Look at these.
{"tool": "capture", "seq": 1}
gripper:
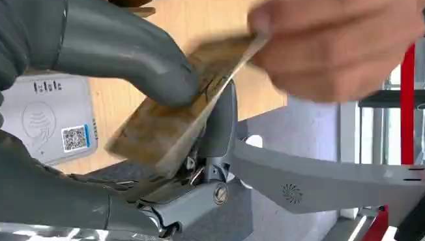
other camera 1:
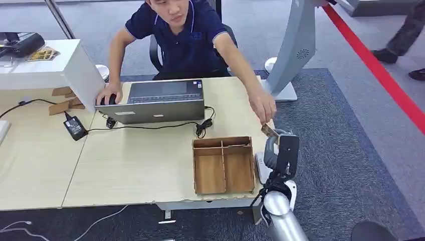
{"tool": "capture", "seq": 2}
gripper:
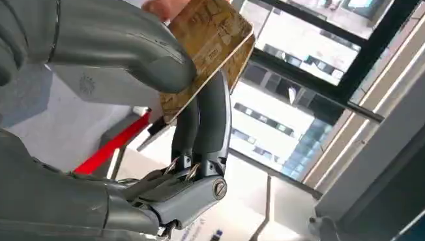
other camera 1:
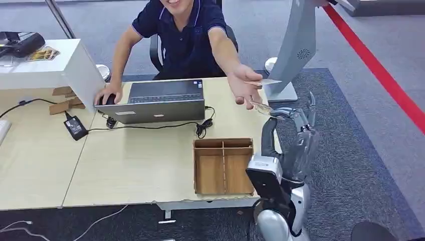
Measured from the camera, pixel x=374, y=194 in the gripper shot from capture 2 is 275.1 centimetres away.
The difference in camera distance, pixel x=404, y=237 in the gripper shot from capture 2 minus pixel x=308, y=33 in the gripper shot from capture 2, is -169.0 centimetres.
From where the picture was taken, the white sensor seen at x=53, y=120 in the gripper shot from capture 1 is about 24.1 centimetres away.
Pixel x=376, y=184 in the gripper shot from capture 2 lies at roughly 273.8 centimetres from the camera.
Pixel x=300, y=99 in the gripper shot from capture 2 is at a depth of 386.2 centimetres.
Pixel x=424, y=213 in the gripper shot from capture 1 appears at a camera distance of 85.3 centimetres.
